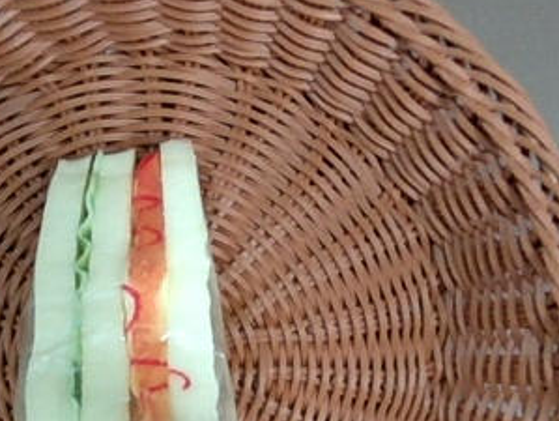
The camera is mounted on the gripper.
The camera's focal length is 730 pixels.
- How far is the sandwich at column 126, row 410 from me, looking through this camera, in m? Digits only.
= 0.174
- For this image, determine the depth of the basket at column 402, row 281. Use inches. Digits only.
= 10.6
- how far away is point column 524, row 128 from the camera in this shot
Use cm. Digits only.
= 23.0
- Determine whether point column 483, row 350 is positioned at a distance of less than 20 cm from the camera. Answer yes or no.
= No
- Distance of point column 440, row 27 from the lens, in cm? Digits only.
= 22.6
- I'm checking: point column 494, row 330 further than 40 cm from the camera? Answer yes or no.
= No
